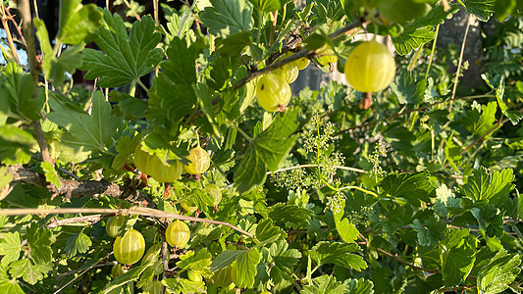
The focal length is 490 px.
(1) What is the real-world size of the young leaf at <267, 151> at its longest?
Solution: 4.1 centimetres
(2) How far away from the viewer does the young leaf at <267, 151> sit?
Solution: 19.7 centimetres
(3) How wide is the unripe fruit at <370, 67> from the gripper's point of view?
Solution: 1.9 centimetres
